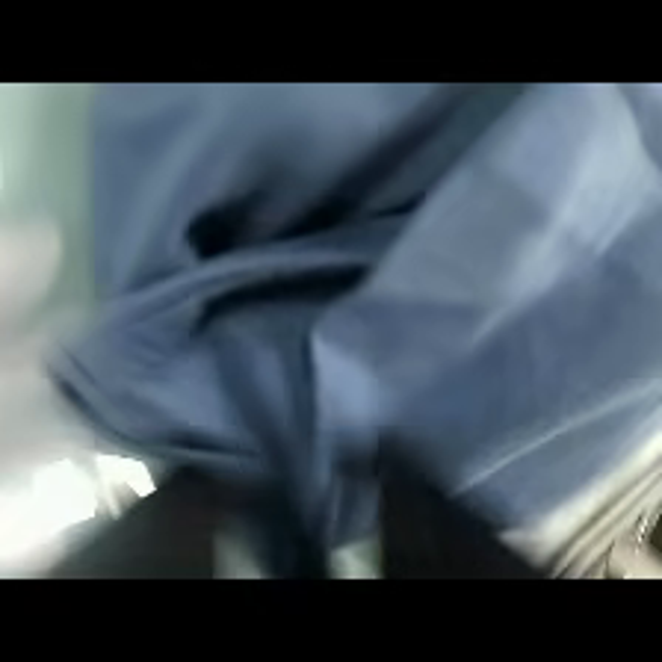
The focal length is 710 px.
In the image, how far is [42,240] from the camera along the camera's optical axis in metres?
0.143

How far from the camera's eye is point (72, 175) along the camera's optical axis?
0.143 metres

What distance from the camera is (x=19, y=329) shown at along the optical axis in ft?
0.475

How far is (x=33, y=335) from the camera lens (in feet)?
0.483

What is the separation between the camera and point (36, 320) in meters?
0.147

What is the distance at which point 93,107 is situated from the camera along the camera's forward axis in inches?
5.61

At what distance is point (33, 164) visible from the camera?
0.137 m

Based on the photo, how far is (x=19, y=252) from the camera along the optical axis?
0.459 feet

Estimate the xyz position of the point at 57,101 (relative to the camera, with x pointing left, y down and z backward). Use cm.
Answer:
(4.8, -4.6, -13.7)

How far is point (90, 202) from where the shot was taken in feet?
0.485
